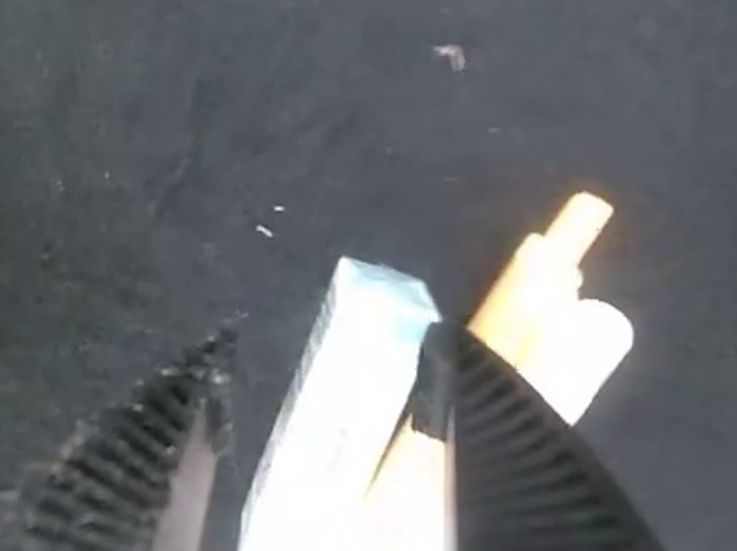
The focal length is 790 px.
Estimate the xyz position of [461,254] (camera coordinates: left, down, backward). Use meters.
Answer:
(-0.016, -0.004, -0.141)

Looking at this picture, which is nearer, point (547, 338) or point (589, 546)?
point (589, 546)

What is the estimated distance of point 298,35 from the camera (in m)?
0.124

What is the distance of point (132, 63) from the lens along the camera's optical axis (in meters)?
0.123

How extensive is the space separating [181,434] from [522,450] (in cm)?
4.4

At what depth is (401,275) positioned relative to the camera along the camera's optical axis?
5.54 inches

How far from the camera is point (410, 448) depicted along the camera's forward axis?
0.142 meters

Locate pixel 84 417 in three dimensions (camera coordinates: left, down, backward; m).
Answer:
(0.054, 0.027, -0.148)

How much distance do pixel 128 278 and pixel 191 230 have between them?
0.58 inches

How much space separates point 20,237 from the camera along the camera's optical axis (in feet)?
0.436

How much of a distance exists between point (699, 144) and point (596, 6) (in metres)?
0.030

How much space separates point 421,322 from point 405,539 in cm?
4.3

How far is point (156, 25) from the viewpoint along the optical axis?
12.1 cm

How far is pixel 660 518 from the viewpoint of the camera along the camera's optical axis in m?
0.170

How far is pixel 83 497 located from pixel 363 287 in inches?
2.28

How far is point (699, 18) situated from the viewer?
129 millimetres

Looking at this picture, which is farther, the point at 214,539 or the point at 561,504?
the point at 214,539

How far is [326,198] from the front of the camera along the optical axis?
0.135 metres

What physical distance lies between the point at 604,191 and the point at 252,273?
6.2cm

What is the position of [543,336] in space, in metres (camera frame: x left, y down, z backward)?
(-0.030, 0.010, -0.140)
